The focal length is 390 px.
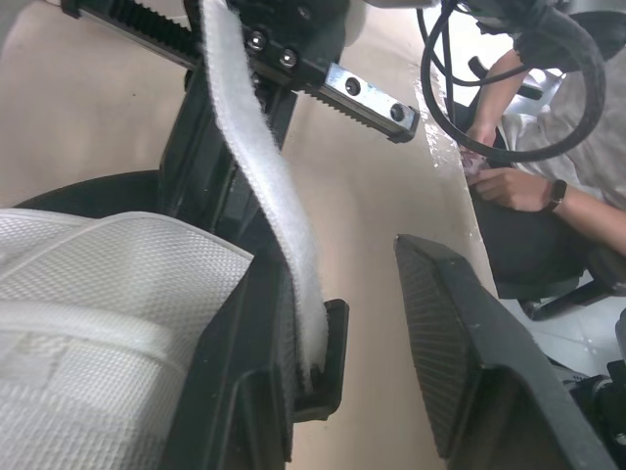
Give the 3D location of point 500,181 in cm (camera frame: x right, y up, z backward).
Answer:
(37.4, 10.7, -77.3)

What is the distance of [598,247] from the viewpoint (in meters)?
0.749

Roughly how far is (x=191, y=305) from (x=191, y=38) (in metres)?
0.089

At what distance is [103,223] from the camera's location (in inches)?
3.48

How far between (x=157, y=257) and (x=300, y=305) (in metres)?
0.037

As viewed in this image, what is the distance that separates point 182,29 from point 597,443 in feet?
0.465

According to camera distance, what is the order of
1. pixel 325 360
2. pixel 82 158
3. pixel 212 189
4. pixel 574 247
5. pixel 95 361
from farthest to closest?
pixel 574 247 → pixel 82 158 → pixel 212 189 → pixel 325 360 → pixel 95 361

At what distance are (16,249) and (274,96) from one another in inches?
3.06

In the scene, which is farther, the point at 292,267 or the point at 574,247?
the point at 574,247

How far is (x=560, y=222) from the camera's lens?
30.47 inches

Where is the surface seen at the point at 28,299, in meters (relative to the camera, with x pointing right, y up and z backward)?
(-0.053, -0.012, -0.072)

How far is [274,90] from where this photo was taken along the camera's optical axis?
11.8 cm

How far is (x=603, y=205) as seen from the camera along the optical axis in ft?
2.401

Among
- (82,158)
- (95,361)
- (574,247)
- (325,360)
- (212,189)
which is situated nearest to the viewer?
(95,361)

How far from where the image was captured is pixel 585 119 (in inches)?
4.96

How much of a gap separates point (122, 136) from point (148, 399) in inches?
5.63

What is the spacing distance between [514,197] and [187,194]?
2.569 ft

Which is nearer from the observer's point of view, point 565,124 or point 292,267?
point 292,267

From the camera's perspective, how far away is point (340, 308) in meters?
0.099

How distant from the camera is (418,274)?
79mm

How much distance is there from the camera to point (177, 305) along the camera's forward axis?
83 mm

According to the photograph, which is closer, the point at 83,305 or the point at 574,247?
the point at 83,305

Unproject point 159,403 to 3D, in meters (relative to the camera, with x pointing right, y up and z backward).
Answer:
(-0.026, -0.029, -0.065)
